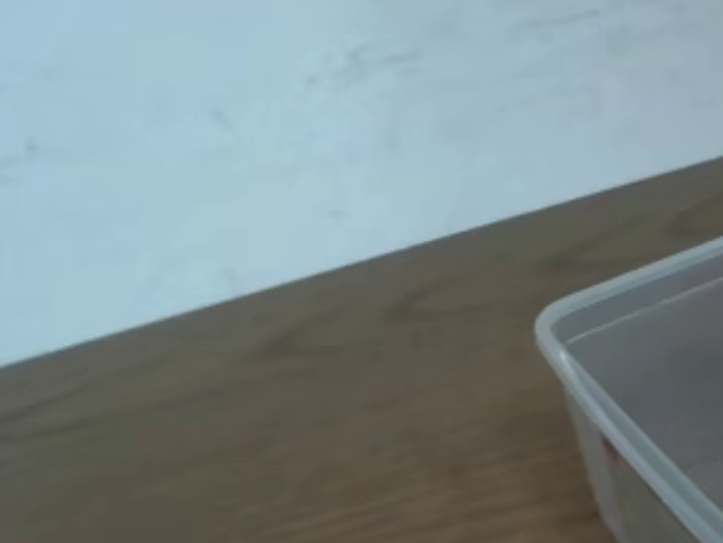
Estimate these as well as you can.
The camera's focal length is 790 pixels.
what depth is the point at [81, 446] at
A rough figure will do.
The distance between the camera and the point at [81, 446] comes out to 0.50 m.

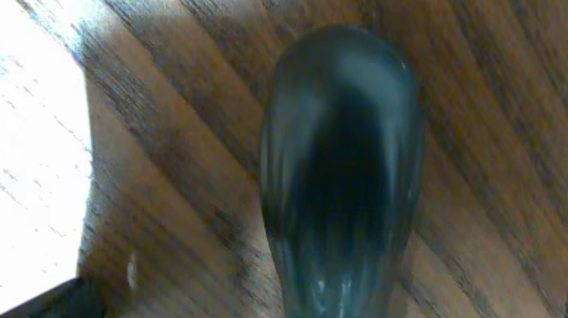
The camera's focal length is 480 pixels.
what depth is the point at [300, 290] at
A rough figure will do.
The distance between the camera and the point at [300, 290] comes out to 0.08 m.

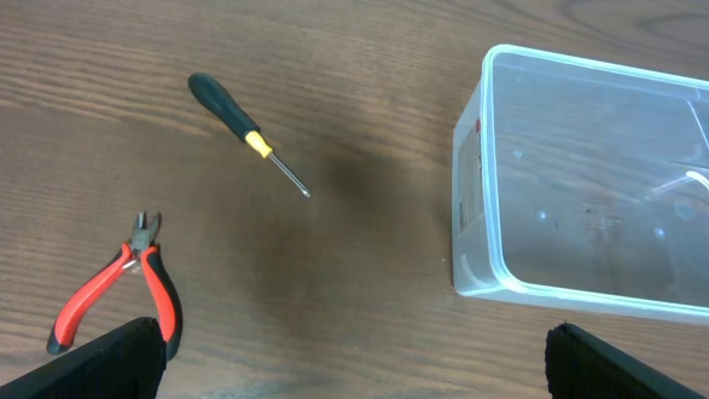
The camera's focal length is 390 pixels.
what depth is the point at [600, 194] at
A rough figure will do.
The distance between the camera and the point at [600, 194] comes out to 0.37 m.

